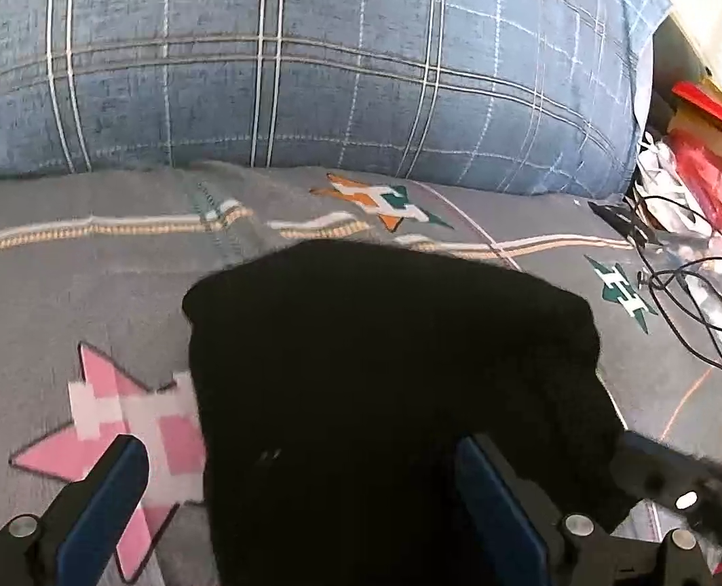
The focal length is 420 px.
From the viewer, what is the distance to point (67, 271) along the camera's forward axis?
0.17m

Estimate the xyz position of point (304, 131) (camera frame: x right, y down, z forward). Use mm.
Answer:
(-45, -138, 335)

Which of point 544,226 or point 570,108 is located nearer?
point 544,226

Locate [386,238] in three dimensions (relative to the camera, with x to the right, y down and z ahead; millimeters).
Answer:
(17, -36, 272)

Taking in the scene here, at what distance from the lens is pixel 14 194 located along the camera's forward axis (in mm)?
207

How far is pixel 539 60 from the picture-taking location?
39.3 centimetres

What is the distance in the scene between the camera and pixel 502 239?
341mm

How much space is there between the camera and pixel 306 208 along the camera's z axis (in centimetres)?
26.9

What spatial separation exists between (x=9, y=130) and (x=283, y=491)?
0.984 ft

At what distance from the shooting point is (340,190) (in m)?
0.32

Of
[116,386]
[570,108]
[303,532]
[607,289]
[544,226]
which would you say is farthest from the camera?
[570,108]

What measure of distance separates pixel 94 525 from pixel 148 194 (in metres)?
0.23

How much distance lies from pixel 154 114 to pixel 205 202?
9.3 centimetres

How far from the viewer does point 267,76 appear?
0.935 feet

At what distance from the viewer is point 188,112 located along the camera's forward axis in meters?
0.27

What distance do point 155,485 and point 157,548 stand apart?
0.02 m

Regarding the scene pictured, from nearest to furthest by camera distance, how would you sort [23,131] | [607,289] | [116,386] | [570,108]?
[116,386], [23,131], [607,289], [570,108]

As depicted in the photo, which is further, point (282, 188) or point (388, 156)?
point (388, 156)

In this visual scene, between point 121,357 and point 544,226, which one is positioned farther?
point 544,226

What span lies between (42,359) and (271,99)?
0.827 feet

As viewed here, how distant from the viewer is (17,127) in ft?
0.67

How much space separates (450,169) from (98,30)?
0.35m

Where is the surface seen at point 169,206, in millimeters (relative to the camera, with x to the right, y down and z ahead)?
(-117, -55, 235)
